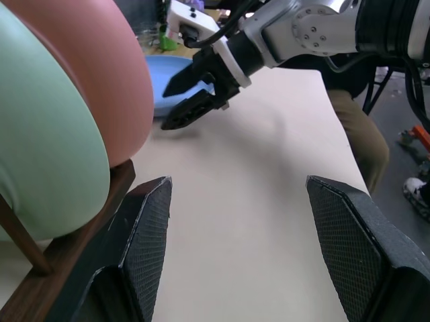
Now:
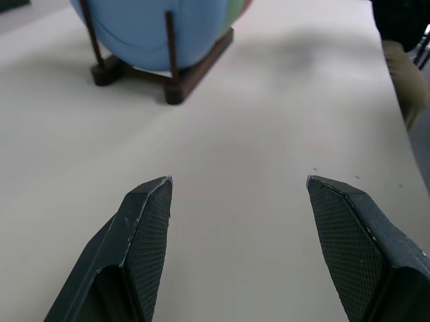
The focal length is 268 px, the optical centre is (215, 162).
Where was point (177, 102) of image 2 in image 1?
out of view
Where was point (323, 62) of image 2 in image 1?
[275, 194]
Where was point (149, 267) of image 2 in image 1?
on the gripper
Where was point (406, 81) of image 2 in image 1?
[361, 136]
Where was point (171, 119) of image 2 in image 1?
out of view
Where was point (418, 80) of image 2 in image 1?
[373, 134]
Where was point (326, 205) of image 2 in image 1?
on the gripper
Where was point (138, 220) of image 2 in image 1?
on the gripper
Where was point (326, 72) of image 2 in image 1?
[281, 222]
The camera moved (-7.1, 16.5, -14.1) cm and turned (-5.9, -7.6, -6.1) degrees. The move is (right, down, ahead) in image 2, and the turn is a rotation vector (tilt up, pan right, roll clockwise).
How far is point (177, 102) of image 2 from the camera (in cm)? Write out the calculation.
In image 1: out of view, so can't triangulate
Depth by eye ≈ 30.7 cm
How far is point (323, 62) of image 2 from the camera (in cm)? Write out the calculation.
In image 1: (275, 194)
Lens distortion: small
Corrected for the turn = (275, 194) rotated by (5.9, 7.6, 6.1) degrees = (311, 175)
Shift in y = 175 − 62 = 113 px
Pixels from centre = 175 − 162 = 13 px
Depth = (focal length × move down − pixels from centre × move ahead) ÷ shift = (268 × 16.5 − 13 × (-14.1)) ÷ 113 = (4422 − (-183.3)) ÷ 113 = 4605.3 ÷ 113 = 40.8 cm
